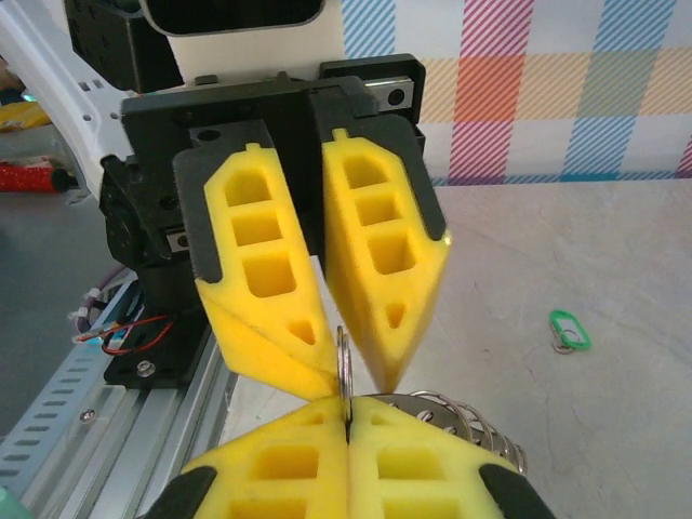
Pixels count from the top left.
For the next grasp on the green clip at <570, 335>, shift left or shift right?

Right

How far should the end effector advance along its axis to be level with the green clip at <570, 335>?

Approx. 0.221 m

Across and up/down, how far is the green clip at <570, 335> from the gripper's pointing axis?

Right 0.188 m / down 0.139 m

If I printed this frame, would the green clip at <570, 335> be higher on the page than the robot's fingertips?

Yes

